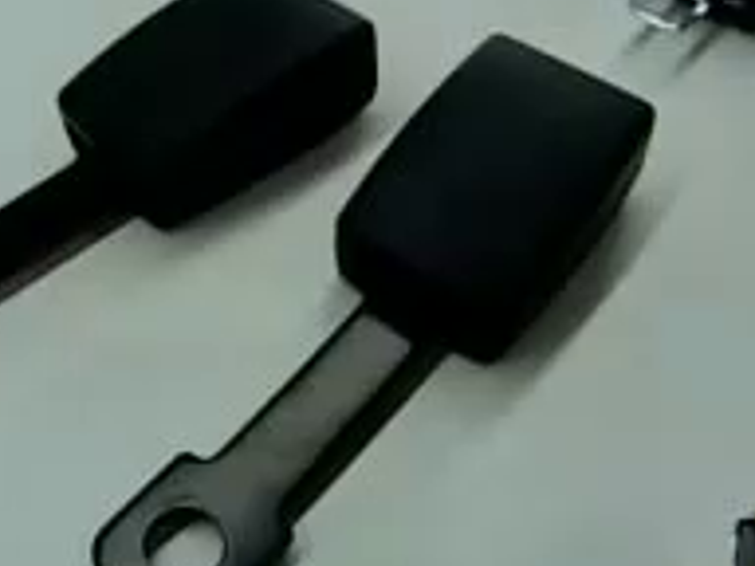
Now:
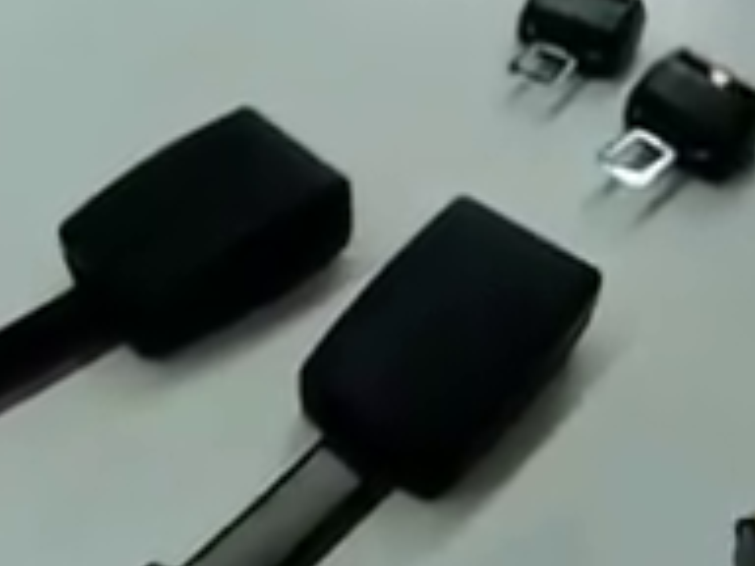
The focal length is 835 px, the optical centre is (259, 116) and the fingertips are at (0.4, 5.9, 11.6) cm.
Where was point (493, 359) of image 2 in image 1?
[547, 203]
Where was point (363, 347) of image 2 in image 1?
[403, 197]
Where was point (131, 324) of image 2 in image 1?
[142, 196]
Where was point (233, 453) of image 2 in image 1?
[266, 321]
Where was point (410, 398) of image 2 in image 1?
[459, 251]
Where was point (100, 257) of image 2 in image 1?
[104, 126]
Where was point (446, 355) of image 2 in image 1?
[494, 199]
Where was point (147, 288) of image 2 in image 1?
[157, 156]
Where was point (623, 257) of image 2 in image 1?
[669, 100]
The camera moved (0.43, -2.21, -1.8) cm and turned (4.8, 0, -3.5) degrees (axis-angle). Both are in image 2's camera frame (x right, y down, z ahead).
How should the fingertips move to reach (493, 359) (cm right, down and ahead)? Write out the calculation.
Match in image 1: (547, 203)
Lens distortion: too large to triangulate
Estimated depth: about 18.7 cm
Right of the camera: about 5.6 cm
Down from the camera: about 5.8 cm
Offset = (right, down, depth) - fingertips = (5.6, 5.8, 18.7) - (0.4, 5.9, 11.6) = (5.2, -0.1, 7.1) cm
Is that point where the fingertips would close? no
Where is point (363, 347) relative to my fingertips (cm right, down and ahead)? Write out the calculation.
Match in image 1: (403, 197)
Lens distortion: too large to triangulate
Estimated depth: about 19.2 cm
Right of the camera: about 2.5 cm
Down from the camera: about 5.5 cm
Offset = (right, down, depth) - fingertips = (2.5, 5.5, 19.2) - (0.4, 5.9, 11.6) = (2.1, -0.4, 7.6) cm
Is that point where the fingertips would close? no
